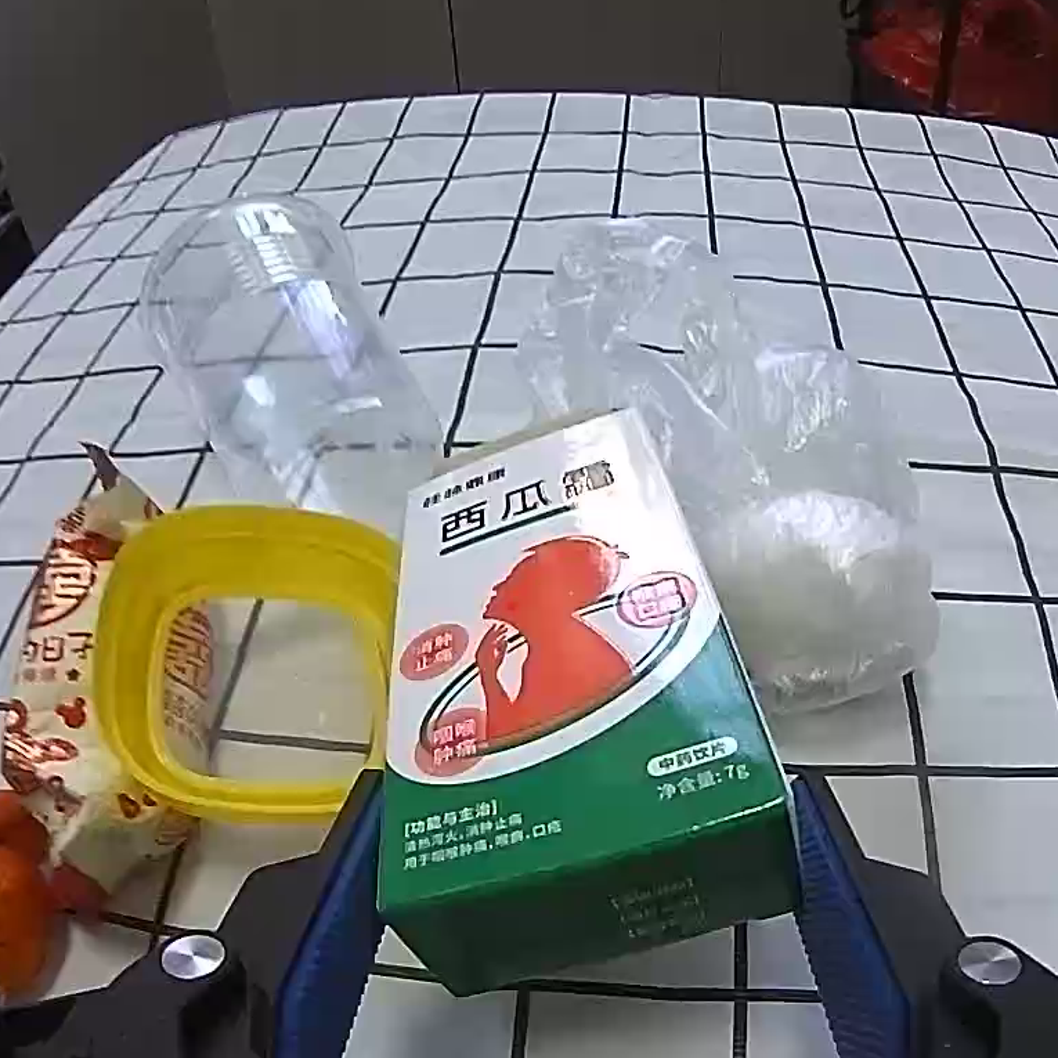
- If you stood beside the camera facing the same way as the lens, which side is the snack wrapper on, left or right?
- Left
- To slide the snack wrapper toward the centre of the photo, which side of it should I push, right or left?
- Left
